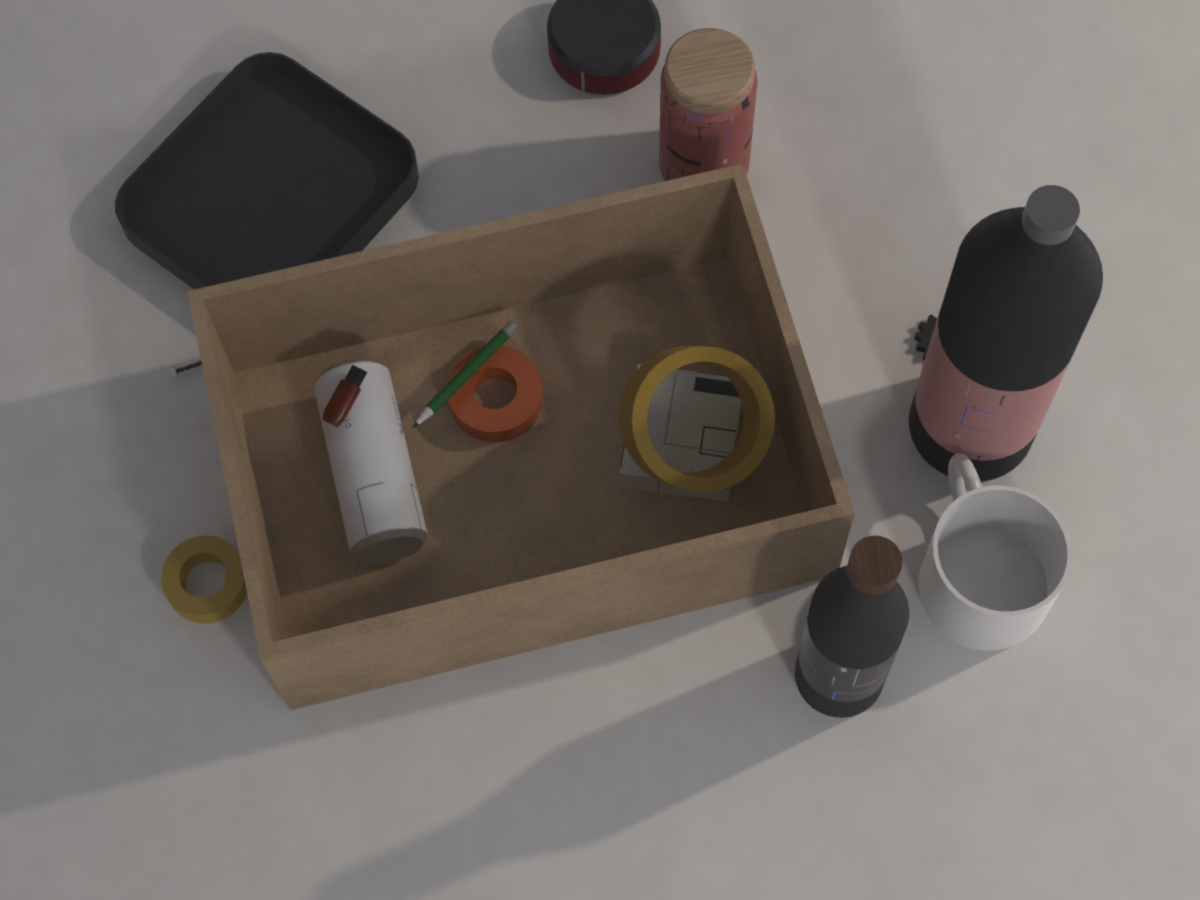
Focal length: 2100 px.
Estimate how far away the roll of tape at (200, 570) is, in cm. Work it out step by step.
Actual span ≈ 6.1 cm
Opposite edges: (194, 537), (211, 622)
Span in the image = sqrt((211 - 194)^2 + (622 - 537)^2) = 87 px
Depth = focal length * actual span / span in the image = 2100 * 6.1 / 87 = 147.2 cm
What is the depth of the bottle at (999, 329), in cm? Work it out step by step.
Actual span ≈ 8.5 cm
Opposite edges: (939, 311), (1073, 352)
Span in the image = sqrt((1073 - 939)^2 + (352 - 311)^2) = 140 px
Depth = focal length * actual span / span in the image = 2100 * 8.5 / 140 = 127.5 cm
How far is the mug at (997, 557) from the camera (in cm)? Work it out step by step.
Actual span ≈ 11.1 cm
Opposite edges: (973, 648), (1017, 488)
Span in the image = sqrt((1017 - 973)^2 + (648 - 488)^2) = 166 px
Depth = focal length * actual span / span in the image = 2100 * 11.1 / 166 = 140.4 cm
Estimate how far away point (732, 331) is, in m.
1.496
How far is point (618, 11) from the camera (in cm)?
156.1
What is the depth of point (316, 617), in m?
1.420
